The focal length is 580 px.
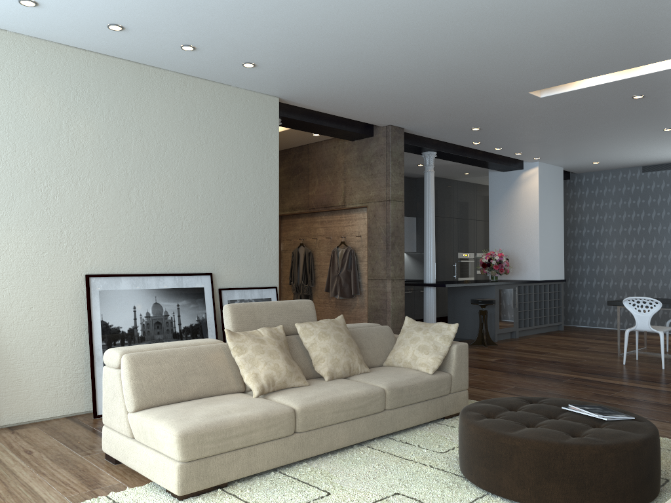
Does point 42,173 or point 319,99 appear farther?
point 319,99

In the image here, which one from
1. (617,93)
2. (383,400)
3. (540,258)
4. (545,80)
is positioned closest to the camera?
(383,400)

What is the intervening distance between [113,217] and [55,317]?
37.0 inches

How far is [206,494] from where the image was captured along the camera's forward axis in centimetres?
303

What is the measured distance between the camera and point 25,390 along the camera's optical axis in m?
4.45

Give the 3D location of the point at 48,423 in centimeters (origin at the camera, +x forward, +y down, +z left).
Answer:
(446, 132, 220)

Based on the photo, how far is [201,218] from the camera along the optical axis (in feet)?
18.1

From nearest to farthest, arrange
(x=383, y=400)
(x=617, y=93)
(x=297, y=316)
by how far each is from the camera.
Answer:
(x=383, y=400)
(x=297, y=316)
(x=617, y=93)

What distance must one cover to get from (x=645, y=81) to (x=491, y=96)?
145 cm

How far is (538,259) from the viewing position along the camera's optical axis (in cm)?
1003

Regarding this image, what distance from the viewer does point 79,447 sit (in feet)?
12.7

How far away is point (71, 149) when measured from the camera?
4715mm

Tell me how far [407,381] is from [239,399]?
128 centimetres

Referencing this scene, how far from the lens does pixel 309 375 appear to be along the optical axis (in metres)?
4.19

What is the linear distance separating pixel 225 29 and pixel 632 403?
4603 mm

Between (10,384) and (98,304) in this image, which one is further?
(98,304)

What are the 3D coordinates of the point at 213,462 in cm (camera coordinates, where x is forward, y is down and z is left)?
(305, 111, 64)

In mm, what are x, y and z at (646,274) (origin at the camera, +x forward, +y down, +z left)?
(10457, 407, -5595)

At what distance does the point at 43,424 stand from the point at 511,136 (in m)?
6.61

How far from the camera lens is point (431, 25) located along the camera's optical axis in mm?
4333

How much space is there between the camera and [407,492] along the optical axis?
305 cm

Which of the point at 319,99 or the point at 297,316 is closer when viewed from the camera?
the point at 297,316

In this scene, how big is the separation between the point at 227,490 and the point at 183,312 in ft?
8.03
